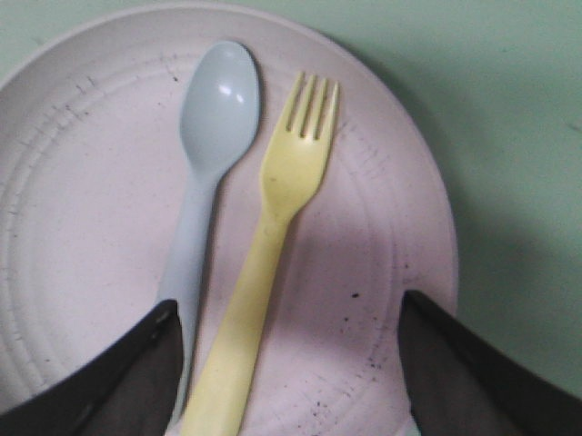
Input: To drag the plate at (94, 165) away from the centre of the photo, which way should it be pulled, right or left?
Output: left
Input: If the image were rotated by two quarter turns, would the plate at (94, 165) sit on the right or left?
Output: right
